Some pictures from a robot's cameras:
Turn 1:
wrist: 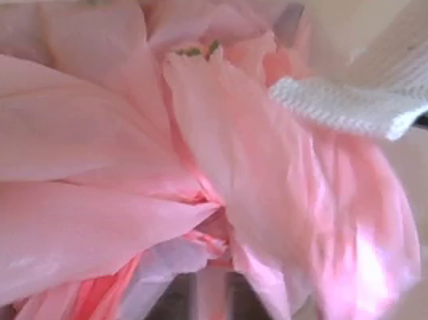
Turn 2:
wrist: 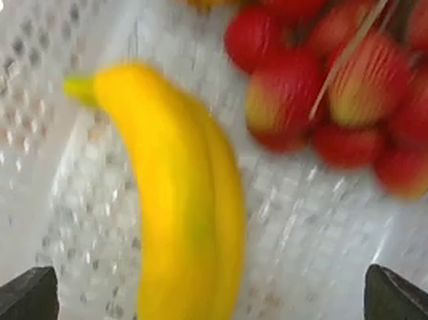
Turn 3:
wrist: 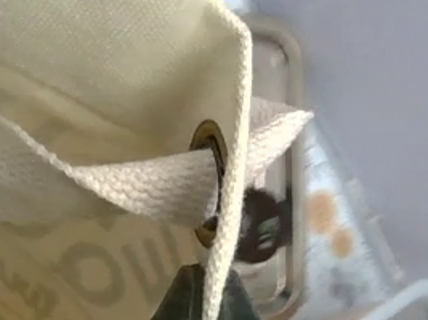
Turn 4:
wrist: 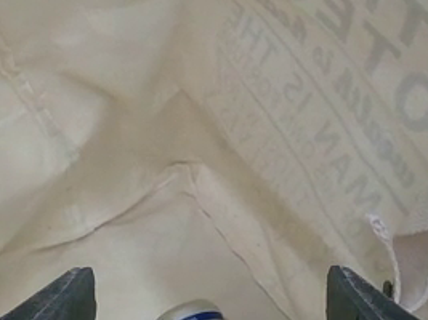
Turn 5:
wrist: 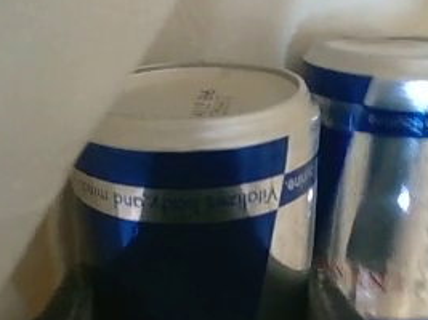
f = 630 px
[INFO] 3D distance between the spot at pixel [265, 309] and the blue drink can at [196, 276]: 17 mm
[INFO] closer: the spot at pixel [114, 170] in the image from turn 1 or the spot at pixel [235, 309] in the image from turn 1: The spot at pixel [235, 309] in the image from turn 1
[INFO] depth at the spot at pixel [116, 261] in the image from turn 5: 122 mm
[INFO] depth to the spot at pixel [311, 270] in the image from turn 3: 589 mm
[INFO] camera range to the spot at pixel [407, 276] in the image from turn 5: 152 mm
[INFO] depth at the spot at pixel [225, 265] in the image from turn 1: 185 mm
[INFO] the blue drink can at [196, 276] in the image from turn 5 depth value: 118 mm
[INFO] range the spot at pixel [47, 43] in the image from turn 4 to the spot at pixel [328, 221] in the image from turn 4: 182 mm
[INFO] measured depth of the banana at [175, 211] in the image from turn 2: 270 mm
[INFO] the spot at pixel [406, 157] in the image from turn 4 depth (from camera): 253 mm
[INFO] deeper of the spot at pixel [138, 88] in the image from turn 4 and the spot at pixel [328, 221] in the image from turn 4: The spot at pixel [138, 88] in the image from turn 4
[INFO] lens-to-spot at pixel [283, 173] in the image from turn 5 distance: 119 mm
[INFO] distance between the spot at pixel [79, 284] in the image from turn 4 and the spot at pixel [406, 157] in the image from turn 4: 164 mm
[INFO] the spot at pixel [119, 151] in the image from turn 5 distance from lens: 114 mm
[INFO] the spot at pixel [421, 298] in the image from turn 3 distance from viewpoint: 512 mm
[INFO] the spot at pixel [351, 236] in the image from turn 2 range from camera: 333 mm
